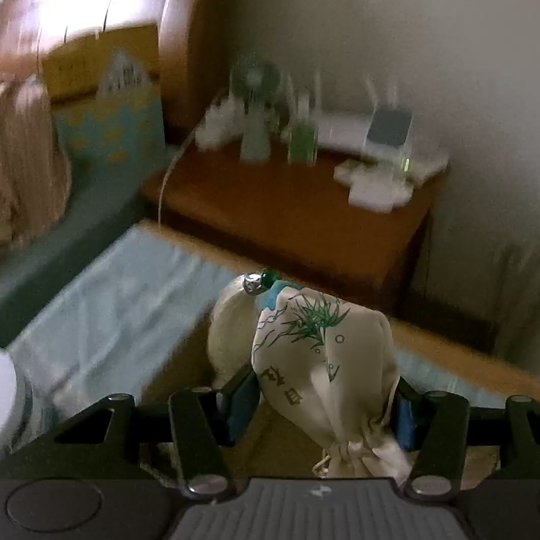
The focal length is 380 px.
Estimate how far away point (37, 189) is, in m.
0.585
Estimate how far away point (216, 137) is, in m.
0.708
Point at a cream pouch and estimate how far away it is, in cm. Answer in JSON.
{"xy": [329, 371], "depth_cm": 10.8}
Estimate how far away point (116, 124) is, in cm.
65.0
